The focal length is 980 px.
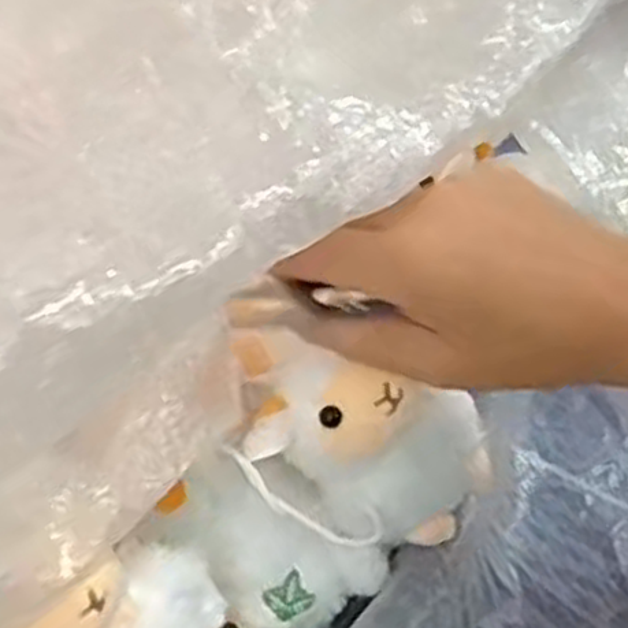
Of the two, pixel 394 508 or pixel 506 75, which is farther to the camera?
pixel 394 508

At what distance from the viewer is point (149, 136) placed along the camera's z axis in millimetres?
271

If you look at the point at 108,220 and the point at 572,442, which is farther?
the point at 572,442

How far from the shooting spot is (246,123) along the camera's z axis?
10.72 inches

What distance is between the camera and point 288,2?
317 mm

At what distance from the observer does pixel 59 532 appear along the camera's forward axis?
271 millimetres

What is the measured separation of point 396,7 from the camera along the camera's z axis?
357 mm

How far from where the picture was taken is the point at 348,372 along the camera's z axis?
0.349m

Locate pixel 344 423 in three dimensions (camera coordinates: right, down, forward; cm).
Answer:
(1.1, 3.7, 34.8)

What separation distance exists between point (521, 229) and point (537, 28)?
0.099m

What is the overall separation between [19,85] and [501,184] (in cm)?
16.5

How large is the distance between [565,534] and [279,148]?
0.254m

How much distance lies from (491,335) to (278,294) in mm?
77

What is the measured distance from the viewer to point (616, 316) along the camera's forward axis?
298mm

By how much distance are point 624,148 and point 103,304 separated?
323mm

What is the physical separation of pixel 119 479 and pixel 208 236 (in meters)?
0.077

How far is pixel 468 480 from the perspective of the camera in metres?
0.389

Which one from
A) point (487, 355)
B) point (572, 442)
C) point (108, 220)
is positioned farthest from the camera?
point (572, 442)

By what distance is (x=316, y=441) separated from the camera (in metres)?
0.355

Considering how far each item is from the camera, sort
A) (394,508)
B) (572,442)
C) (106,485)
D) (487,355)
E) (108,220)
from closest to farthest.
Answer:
(108,220)
(106,485)
(487,355)
(394,508)
(572,442)

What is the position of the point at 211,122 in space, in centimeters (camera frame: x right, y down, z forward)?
(-2.8, -5.3, 27.3)

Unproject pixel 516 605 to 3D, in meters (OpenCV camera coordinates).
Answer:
(0.085, 0.120, 0.417)

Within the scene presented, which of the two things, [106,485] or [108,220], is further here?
[106,485]
